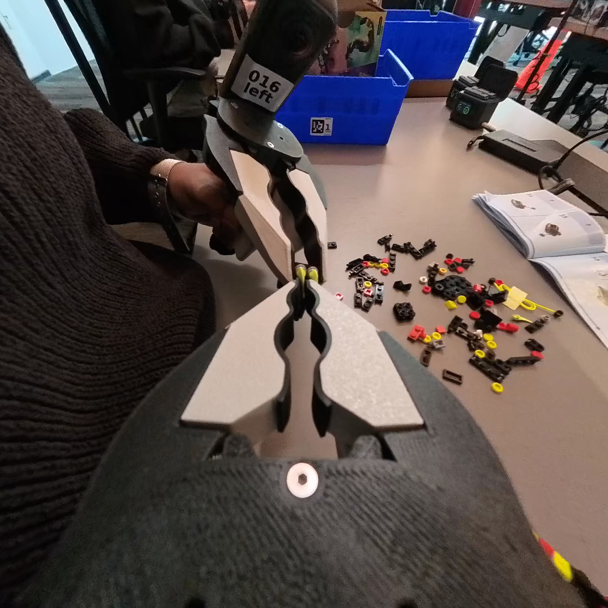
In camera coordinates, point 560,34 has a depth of 1521 mm.
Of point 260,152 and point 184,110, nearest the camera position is point 260,152.
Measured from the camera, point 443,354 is 240 mm away.
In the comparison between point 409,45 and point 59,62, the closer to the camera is point 409,45.
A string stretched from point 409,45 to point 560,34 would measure 1862 mm.
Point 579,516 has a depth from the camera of 170 mm.
